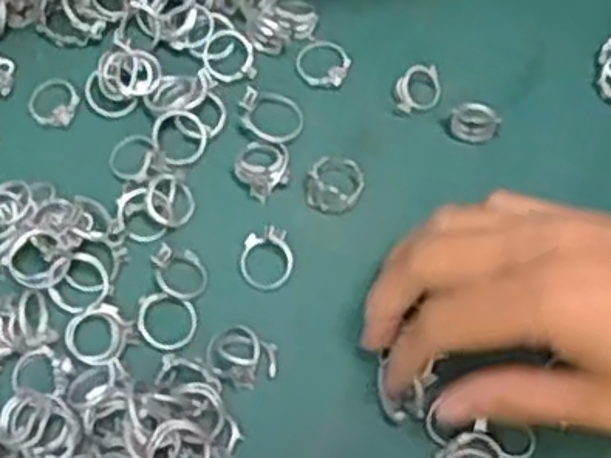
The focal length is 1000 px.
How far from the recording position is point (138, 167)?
39.6cm

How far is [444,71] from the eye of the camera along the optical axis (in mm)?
412

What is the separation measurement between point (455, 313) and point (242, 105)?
137mm

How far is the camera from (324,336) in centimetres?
36.7

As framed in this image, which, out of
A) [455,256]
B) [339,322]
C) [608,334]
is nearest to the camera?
[608,334]

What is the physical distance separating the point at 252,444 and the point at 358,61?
0.16m

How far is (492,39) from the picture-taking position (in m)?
0.42

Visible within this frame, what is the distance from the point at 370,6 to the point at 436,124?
6.0 centimetres

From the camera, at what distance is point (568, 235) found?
0.30 metres

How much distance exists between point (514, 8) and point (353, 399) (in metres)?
0.18

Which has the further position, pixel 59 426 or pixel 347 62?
pixel 347 62

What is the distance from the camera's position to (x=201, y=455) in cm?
34.1

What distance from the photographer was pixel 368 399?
358 millimetres

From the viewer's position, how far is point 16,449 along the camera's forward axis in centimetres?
34.0

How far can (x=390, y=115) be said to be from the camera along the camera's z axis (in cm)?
40.5

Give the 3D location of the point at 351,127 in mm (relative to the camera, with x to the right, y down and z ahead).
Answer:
(18, -40, 403)

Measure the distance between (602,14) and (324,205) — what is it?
0.14 metres

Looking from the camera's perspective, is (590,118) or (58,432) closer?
(58,432)

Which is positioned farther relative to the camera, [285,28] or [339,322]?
[285,28]

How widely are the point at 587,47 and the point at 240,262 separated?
6.74 inches

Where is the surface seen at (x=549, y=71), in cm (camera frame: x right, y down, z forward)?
(9.9, -6.4, 41.5)

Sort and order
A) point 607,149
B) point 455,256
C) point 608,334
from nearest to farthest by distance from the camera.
point 608,334, point 455,256, point 607,149

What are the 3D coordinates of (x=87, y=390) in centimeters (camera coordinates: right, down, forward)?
(-7.8, 5.8, 35.6)
